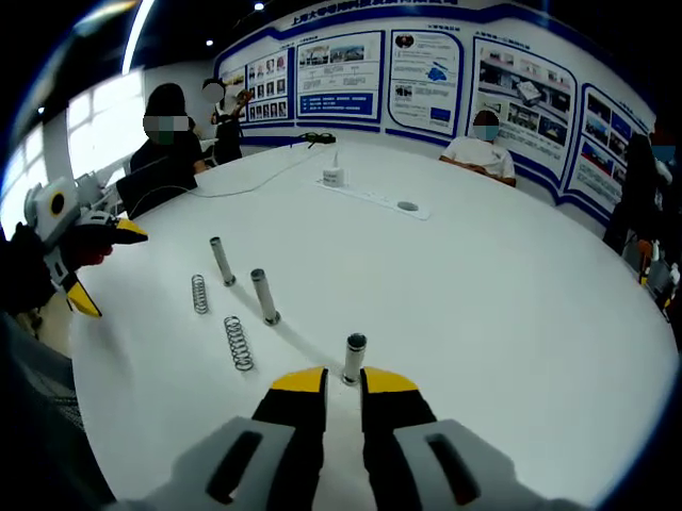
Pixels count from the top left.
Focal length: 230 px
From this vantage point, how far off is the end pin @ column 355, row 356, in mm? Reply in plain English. From where the picture was taken, the end pin @ column 355, row 356 is about 124 mm away.
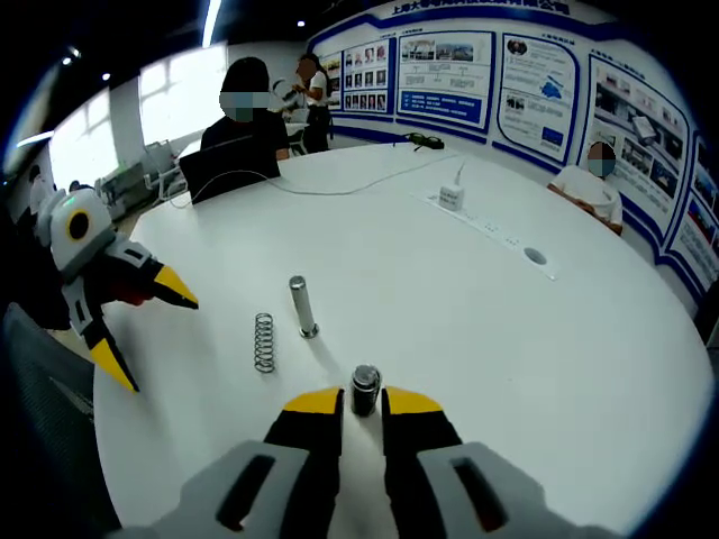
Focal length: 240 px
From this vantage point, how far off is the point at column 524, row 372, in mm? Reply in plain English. From where the picture was taken, the point at column 524, row 372 is about 159 mm away.
